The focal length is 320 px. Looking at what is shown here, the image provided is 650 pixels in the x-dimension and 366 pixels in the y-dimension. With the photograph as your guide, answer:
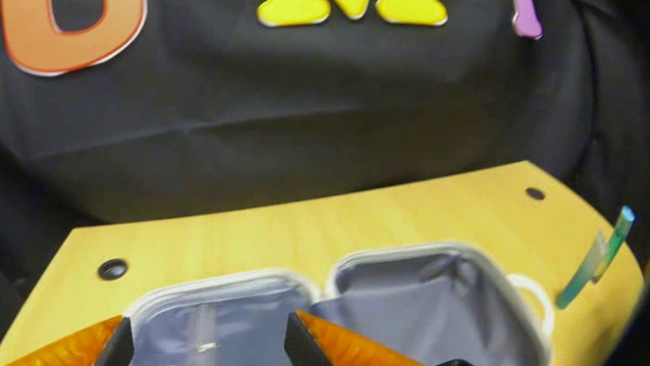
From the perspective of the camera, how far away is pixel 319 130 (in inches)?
19.51

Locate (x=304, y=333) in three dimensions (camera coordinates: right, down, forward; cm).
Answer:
(-0.4, 7.2, 12.0)

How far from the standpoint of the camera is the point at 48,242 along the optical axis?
41.6 cm

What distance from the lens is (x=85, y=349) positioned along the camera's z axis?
77mm

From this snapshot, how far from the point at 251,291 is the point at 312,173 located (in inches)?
11.19

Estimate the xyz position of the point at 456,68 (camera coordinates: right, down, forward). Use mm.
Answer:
(271, -237, 525)

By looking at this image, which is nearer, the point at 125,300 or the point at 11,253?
the point at 125,300

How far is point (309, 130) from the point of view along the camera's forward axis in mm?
490

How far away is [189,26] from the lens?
361 mm

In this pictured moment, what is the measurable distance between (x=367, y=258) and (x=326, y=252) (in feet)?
0.35

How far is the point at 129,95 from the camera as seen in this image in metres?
0.37

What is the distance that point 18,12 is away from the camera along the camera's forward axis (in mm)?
233

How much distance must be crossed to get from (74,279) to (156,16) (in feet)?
1.52

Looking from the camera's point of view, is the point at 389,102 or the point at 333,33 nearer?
the point at 333,33

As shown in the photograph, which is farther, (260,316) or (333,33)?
(333,33)

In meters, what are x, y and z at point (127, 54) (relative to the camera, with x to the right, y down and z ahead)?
(-0.265, -0.219, 0.344)

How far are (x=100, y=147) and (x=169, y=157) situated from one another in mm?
115

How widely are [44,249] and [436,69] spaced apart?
33.79 inches

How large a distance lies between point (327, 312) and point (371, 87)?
387 mm

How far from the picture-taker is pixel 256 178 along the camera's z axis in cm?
49.9

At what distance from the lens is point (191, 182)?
464mm
